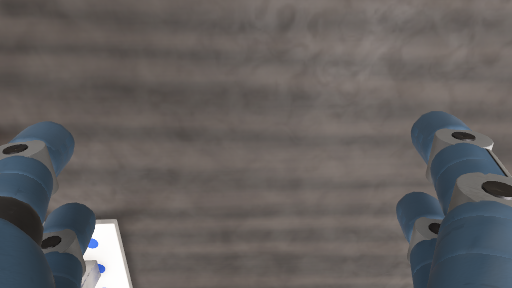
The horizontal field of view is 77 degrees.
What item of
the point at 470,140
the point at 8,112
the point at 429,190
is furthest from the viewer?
the point at 429,190

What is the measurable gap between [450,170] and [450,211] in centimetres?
1.9

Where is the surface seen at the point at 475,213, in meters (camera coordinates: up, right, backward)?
(-0.014, 0.045, -0.067)

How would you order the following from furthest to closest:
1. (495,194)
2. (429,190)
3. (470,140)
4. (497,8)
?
(429,190) > (497,8) > (470,140) > (495,194)

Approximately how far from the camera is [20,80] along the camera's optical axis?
1.178ft

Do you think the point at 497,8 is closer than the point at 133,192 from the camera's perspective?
Yes

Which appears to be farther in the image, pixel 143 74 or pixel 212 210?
pixel 212 210

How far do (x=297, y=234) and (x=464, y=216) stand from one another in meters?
0.408

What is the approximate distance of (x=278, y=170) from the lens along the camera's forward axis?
1.369 ft

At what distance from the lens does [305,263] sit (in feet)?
1.586

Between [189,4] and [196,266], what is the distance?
0.355m

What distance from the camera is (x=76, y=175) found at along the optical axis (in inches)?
16.12

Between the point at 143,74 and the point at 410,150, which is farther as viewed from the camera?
the point at 410,150

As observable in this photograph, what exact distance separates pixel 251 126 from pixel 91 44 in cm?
19.6

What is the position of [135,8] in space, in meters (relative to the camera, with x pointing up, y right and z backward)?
(0.139, -0.124, -0.334)

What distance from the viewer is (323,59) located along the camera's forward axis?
14.24 inches

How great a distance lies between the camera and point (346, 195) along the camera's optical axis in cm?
43.7

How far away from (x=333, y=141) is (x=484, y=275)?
358 mm

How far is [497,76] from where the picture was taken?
0.377m

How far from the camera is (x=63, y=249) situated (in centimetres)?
11.3

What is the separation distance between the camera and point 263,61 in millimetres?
360

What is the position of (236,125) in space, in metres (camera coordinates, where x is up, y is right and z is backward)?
(0.022, -0.023, -0.390)

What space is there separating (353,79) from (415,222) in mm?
275
